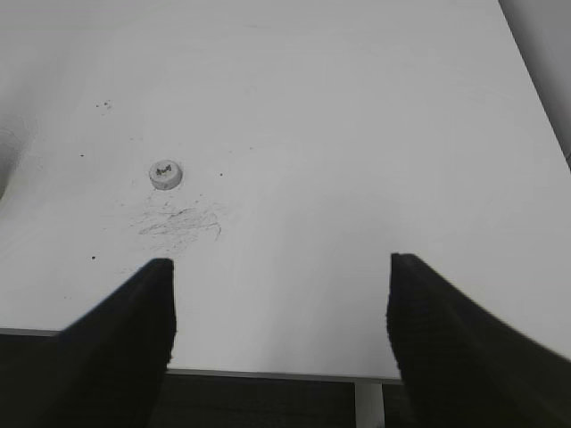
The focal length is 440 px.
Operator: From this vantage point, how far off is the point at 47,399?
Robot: 0.061 m
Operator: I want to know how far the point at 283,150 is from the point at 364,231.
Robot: 0.126 m
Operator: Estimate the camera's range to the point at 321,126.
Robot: 0.484 m
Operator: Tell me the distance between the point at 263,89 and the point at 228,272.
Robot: 0.239 m
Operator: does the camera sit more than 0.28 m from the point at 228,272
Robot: Yes
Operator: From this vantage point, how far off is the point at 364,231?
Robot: 0.406 m
